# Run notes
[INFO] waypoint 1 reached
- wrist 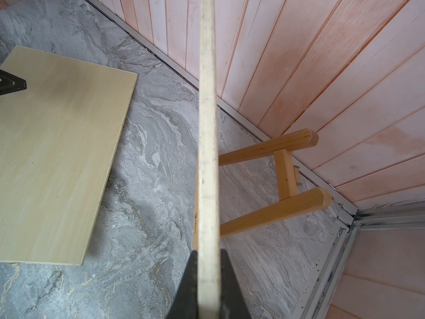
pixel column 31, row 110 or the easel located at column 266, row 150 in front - The easel located at column 266, row 150
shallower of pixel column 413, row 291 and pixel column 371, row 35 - Pixel column 371, row 35
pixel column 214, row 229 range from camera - 7.5cm
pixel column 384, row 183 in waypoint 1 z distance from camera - 39.0cm
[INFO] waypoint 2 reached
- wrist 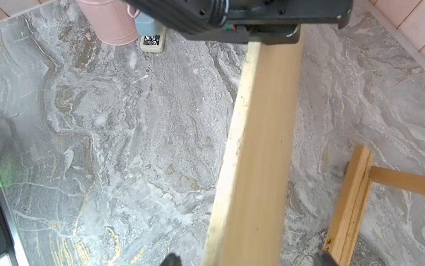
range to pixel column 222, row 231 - 11.8cm
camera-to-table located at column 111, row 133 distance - 46.5cm
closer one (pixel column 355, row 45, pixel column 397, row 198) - Pixel column 397, row 198
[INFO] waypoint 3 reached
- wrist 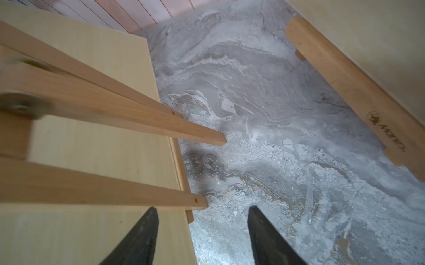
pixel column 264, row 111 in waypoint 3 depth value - 23.4cm
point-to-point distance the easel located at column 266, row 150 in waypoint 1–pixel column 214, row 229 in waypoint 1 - 20.7cm
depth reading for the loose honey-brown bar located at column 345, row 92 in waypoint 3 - 15.0cm
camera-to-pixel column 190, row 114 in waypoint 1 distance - 49.9cm
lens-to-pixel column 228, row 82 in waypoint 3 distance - 27.8cm
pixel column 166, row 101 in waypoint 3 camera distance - 34.9cm
